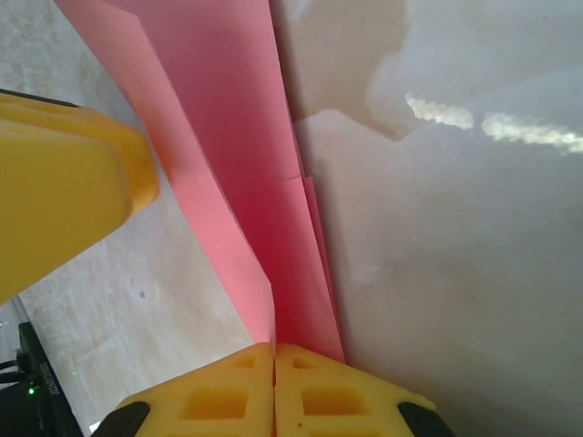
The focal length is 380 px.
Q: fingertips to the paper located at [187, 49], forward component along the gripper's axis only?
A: 2.9cm or so.
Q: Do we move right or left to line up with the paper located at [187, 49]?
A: Left, I think.
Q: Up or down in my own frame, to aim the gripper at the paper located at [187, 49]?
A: It's up in the gripper's frame.
